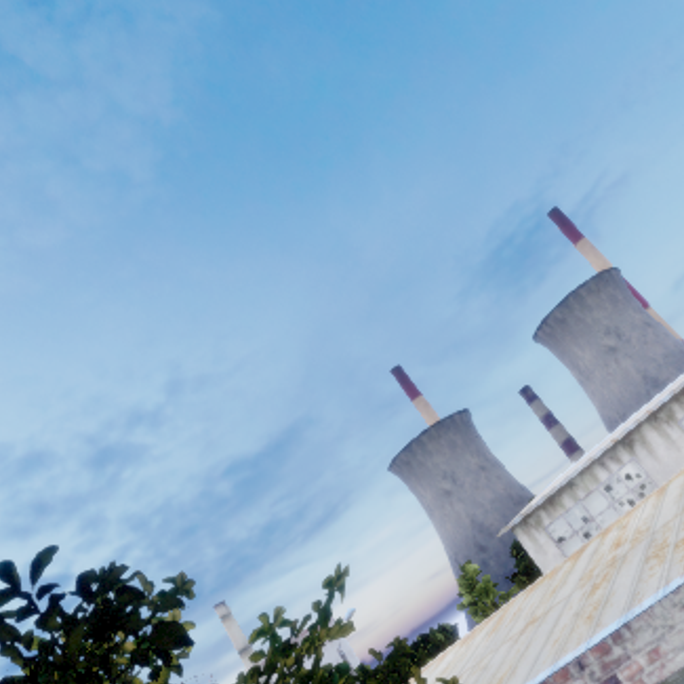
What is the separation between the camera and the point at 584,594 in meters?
9.69

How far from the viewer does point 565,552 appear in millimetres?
29826

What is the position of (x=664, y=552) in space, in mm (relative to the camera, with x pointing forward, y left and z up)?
(8272, -4290, -2807)

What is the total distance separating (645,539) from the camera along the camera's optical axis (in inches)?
381

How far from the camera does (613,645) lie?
738 cm

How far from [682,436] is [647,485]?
125 feet

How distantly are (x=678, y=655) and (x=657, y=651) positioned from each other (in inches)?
9.1

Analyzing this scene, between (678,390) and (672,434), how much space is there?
2003 mm

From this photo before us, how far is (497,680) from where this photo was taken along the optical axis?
9.25m

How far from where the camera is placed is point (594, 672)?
7.51m

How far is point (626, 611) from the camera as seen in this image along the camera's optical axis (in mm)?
7395

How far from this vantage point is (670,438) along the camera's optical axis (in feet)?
88.5

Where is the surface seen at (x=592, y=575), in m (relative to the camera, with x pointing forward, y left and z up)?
(10.35, -4.12, -3.82)

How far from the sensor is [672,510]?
9954mm

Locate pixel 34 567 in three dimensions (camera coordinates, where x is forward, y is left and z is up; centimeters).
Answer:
(351, 141, -108)

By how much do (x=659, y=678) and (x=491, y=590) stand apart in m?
66.6
